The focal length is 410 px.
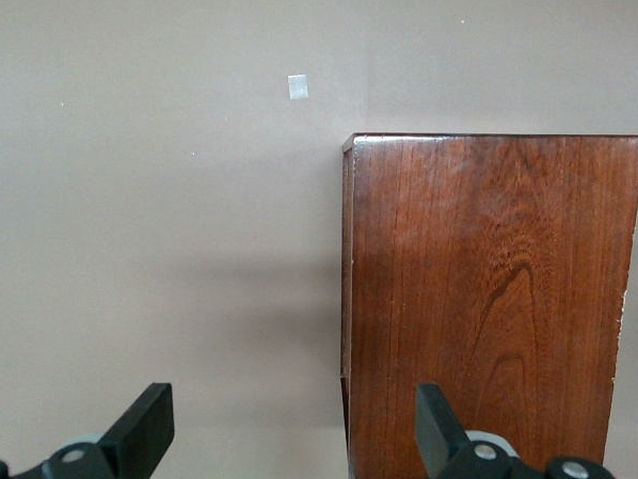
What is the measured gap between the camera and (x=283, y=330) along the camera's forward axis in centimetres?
60.2

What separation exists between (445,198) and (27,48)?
1.847 ft

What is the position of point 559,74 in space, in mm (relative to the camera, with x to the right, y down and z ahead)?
(321, -221, 546)

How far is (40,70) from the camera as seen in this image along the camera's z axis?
1.779 ft

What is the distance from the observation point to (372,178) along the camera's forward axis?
361 millimetres

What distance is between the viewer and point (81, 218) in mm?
575

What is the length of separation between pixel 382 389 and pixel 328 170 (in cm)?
29.8

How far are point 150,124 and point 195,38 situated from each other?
0.413ft

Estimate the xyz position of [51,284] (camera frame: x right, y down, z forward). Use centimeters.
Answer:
(-38.3, 6.4, 59.0)

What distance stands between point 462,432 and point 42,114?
639mm

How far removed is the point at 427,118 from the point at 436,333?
11.98 inches

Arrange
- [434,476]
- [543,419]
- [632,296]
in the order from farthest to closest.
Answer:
[632,296] > [543,419] > [434,476]

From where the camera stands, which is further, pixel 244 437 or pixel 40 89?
pixel 244 437

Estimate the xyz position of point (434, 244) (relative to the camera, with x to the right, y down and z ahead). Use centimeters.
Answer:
(10.4, 0.5, 37.1)

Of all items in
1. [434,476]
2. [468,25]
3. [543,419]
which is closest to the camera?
[434,476]

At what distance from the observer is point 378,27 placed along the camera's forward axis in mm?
535

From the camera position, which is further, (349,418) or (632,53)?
(632,53)

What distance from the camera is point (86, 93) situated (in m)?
0.55

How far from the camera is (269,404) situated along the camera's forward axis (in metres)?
0.62

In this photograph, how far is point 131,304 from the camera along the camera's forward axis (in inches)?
23.45

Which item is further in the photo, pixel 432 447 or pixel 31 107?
pixel 31 107

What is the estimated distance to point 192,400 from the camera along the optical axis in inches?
24.40

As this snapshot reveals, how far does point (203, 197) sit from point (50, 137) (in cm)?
21.9
